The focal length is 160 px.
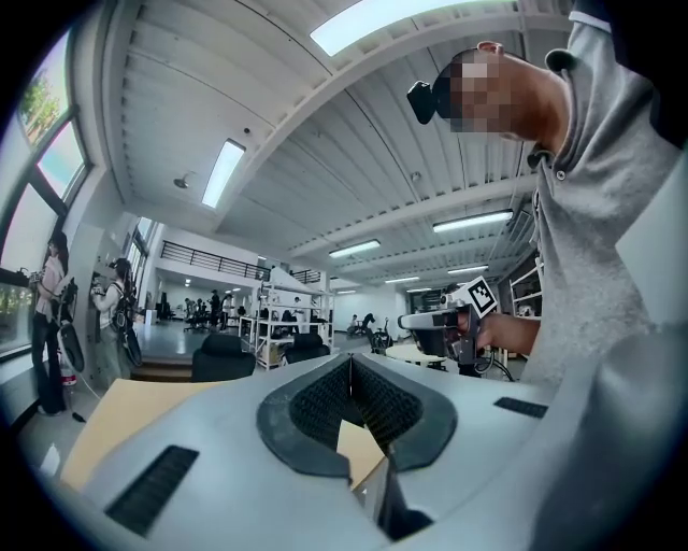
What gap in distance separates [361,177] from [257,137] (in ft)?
4.20

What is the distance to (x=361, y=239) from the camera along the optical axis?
350.0cm

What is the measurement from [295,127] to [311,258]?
3.62 m

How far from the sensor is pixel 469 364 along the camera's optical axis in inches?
9.12

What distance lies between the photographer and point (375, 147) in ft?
4.77

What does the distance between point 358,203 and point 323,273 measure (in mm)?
2651

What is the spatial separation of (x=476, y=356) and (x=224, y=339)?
1.49 metres

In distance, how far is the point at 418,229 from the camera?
303.8cm

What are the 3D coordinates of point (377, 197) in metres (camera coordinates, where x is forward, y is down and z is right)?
(2.235, -1.127, 0.443)

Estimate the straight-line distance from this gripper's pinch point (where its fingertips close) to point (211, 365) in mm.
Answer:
1444

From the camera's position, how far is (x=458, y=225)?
2.10 metres

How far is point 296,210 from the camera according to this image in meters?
2.53

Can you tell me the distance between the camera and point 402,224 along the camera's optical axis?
9.514 feet

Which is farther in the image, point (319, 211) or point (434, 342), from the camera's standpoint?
point (319, 211)

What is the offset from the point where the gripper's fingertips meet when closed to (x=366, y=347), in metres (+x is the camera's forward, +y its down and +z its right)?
(5.255, 2.498, 0.633)

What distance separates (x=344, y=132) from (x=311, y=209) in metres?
1.38

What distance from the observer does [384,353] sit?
2.74 metres

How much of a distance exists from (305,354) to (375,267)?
138.49 inches

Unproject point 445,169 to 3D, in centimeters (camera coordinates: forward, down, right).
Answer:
(160.7, -128.1, 119.7)

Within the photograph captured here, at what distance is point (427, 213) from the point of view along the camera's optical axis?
2235mm

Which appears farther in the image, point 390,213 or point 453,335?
point 390,213

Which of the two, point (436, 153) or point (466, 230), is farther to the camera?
point (466, 230)

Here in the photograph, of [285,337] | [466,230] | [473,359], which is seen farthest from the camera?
[285,337]

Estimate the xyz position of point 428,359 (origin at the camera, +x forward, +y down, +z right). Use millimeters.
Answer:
(1566, 951, 892)

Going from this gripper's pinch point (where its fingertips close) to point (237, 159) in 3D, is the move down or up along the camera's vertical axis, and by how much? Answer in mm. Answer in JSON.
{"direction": "up", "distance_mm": 1101}

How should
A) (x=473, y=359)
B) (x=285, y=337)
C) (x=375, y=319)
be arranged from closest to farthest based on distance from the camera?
(x=473, y=359) < (x=285, y=337) < (x=375, y=319)

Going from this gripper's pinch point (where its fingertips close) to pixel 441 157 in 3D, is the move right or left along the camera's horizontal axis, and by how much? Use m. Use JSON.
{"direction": "right", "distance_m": 1.051}
